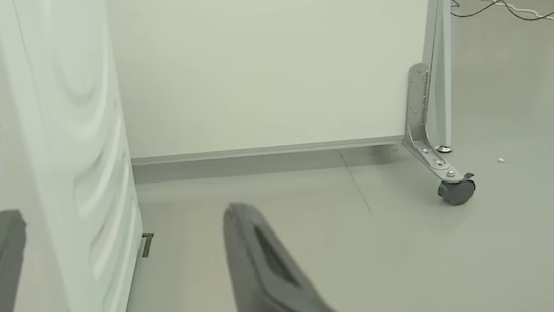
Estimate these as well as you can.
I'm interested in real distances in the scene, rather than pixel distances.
distance point (119, 308) to point (135, 101) = 492 mm
Euclidean distance point (383, 292) to point (397, 271) = 57 mm
point (70, 84) camera depth = 548 mm
line length point (539, 127) to point (90, 45) = 1115 mm
depth to point (539, 127) = 1378 mm
